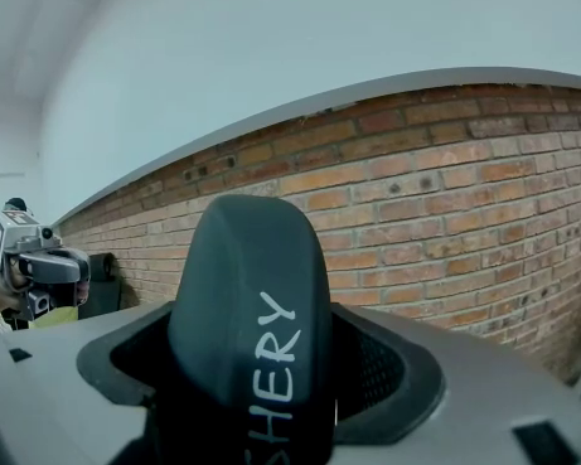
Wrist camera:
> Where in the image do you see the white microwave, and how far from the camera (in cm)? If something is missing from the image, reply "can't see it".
can't see it
> how far away is the dark rounded case at (252, 320) from the point at (224, 318)
If something is missing from the image, reply "can't see it".
1.1 cm
